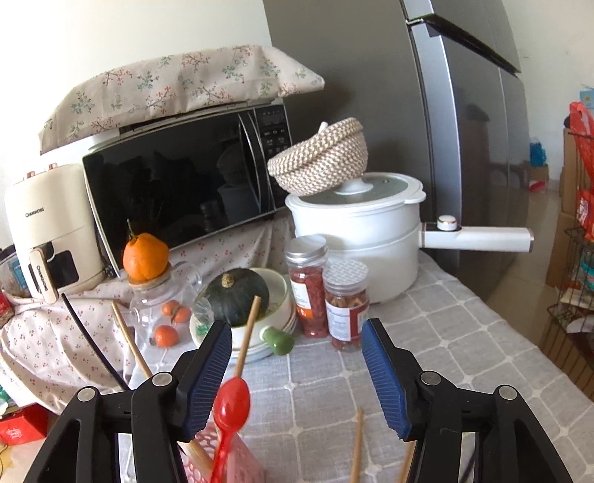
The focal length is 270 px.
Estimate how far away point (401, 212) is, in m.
0.376
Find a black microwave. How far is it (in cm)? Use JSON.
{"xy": [182, 190], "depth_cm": 50.6}
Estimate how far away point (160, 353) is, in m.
0.404
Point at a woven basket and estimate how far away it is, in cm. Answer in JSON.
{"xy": [319, 162], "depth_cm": 39.5}
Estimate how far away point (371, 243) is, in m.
0.384
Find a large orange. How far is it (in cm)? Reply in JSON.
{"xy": [146, 257], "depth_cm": 36.8}
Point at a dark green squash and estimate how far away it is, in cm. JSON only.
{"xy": [238, 295], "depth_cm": 36.4}
